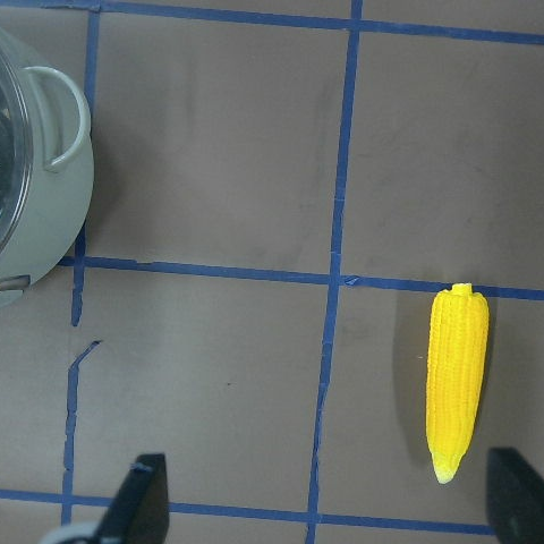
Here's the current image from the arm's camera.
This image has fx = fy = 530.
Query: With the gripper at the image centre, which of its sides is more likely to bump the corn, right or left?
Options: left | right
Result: right
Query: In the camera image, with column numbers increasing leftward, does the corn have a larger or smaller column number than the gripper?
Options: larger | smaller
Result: smaller
